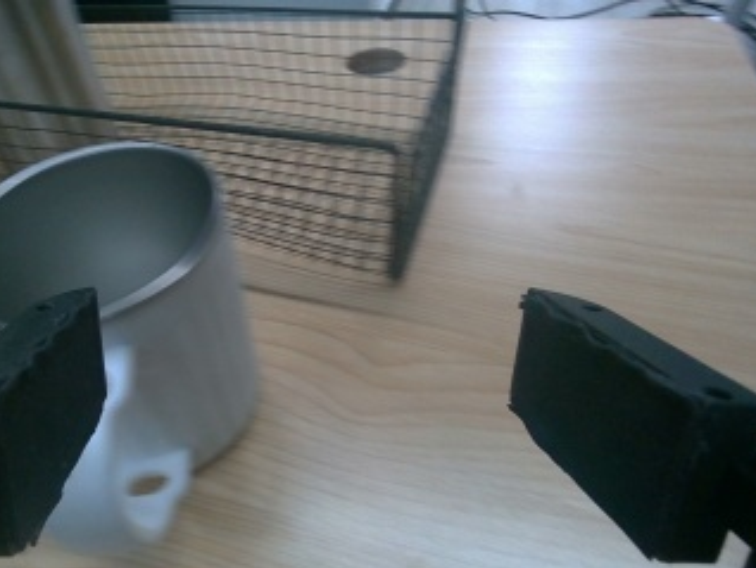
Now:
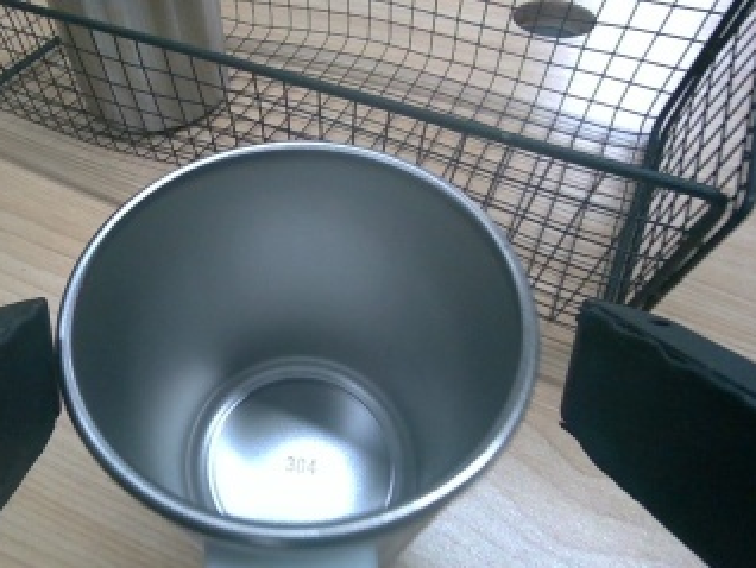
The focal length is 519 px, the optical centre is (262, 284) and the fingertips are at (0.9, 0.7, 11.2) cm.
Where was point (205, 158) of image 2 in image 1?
[42, 166]
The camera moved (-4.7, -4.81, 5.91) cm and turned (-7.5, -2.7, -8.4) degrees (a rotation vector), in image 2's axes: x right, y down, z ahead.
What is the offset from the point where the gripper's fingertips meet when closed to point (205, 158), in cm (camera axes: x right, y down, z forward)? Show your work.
In image 1: (42, 166)
Lens distortion: small
Corrected for the turn = (42, 166) rotated by (7.5, 2.7, 8.4) degrees = (86, 65)
Shift in x = 86 - 205 = -119 px
Pixels from centre = 86 - 262 = -176 px
Depth = (focal length · move right - pixels from centre · move ahead) / shift = (519 · (-4.7) - (-176) · 5.91) / (-119) = (-2439.3 - (-1040.16)) / (-119) = -1399.14 / (-119) = 11.8 cm
Right of the camera = (x - centre x) · depth / focal length = (205 - 262) · 11.8 / 519 = -1.3 cm
Down from the camera = (y - centre y) · depth / focal length = (158 - 284) · 11.8 / 519 = -2.9 cm
Offset = (right, down, depth) - fingertips = (-1.3, -2.9, 11.8) - (0.9, 0.7, 11.2) = (-2.2, -3.6, 0.6) cm
Would closing now pinch that exact spot? no
